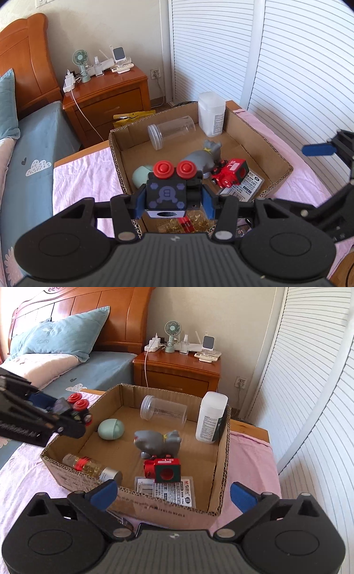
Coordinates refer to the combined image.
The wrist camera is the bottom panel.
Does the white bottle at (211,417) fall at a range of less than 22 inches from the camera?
Yes
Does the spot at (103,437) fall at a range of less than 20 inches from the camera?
Yes
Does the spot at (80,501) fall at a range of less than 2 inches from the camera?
No
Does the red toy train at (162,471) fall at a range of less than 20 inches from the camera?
Yes
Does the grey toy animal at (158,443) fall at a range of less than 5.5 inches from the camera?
No
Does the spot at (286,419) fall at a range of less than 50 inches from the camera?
Yes
